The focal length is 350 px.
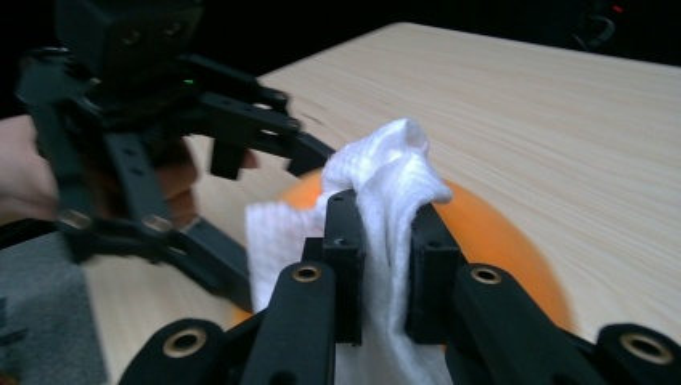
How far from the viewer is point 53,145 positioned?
123 millimetres

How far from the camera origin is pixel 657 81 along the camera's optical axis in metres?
0.375

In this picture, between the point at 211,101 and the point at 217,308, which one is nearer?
the point at 211,101

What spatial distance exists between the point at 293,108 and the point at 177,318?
29.2 cm

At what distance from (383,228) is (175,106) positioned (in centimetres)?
13.1

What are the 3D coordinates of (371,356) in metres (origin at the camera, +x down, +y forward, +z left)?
(0.037, 0.079, -0.007)

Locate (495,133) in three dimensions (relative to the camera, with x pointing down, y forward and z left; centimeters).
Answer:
(-5.7, 34.0, -15.2)

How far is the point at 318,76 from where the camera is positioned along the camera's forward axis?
1.698 feet

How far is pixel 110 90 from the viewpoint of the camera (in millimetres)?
145

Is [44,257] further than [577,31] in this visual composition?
No

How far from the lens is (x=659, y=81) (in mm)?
375

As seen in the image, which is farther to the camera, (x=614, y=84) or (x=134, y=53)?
(x=614, y=84)

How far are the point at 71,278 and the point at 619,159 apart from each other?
151.2cm

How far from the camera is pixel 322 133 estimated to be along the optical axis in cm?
38.6

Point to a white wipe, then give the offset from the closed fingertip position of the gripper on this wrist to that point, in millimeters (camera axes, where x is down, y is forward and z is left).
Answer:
[394,185], offset (-8, -38, -3)

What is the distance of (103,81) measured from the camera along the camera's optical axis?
143mm

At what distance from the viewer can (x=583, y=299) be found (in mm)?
201

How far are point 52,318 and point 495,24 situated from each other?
1996 mm
